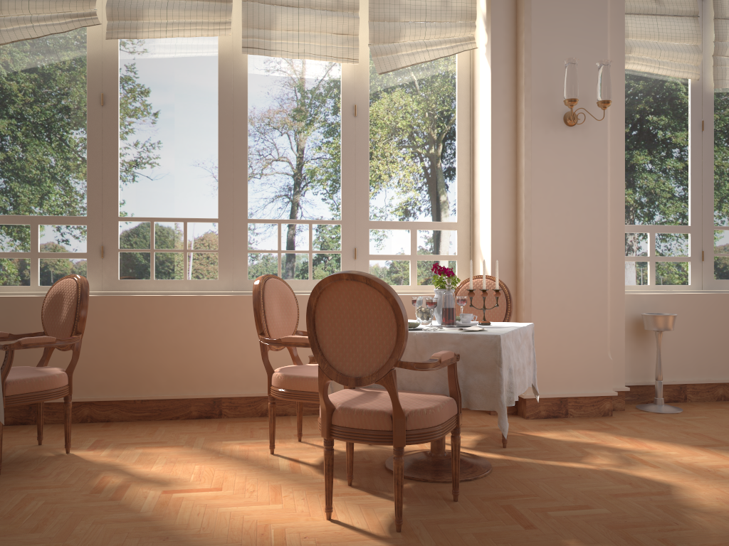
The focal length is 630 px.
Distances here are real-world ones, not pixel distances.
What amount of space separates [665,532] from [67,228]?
3.73m

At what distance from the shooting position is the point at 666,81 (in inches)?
189

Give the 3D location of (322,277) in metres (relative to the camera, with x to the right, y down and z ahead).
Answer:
(-0.29, -0.02, 4.37)

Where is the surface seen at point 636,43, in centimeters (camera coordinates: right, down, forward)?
(200, -175, 466)

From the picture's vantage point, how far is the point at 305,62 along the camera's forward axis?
435cm

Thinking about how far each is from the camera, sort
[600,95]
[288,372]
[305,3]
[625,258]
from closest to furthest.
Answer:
[288,372] < [600,95] < [305,3] < [625,258]

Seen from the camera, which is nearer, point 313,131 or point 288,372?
point 288,372

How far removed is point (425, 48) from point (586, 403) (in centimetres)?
260

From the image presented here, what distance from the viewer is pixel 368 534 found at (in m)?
2.22

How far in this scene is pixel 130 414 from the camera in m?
4.01

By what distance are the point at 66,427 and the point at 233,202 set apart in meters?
1.75

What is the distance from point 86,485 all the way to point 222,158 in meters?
2.29

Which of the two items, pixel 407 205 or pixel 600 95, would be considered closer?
pixel 600 95

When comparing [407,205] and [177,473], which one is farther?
[407,205]

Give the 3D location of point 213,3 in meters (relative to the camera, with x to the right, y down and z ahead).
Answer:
(-0.97, -1.78, 4.05)

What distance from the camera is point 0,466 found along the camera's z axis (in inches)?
114

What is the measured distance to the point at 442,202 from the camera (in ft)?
14.8

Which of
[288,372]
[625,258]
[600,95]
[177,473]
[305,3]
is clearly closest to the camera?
[177,473]

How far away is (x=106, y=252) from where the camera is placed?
413cm

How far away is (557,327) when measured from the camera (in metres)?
4.10

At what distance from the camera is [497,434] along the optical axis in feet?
12.1

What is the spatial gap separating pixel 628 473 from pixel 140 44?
386 cm

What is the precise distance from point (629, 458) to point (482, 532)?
4.27ft
